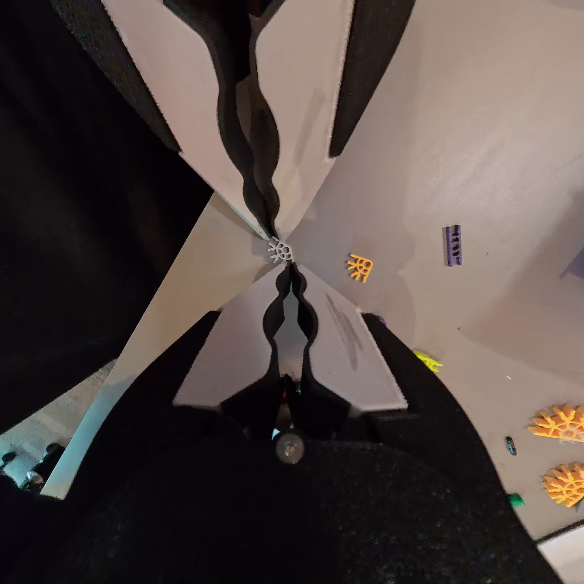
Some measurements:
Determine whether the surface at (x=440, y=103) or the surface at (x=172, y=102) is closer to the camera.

the surface at (x=172, y=102)

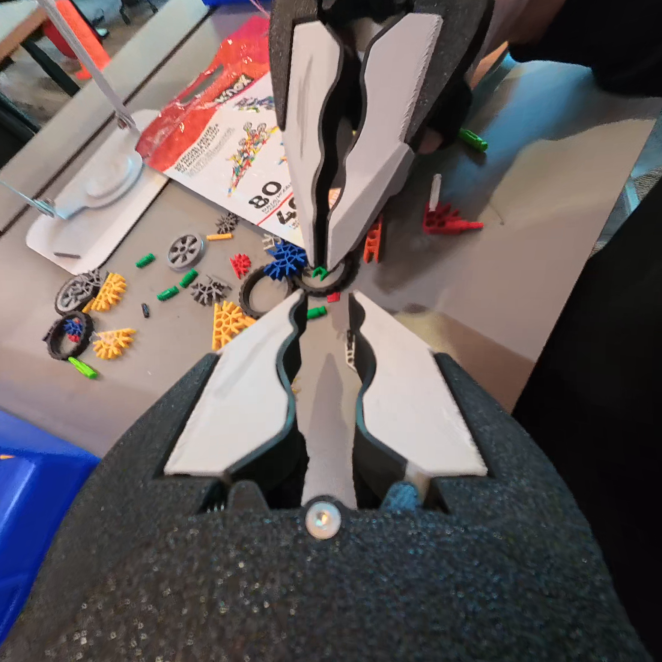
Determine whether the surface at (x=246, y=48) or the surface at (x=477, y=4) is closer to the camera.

the surface at (x=477, y=4)

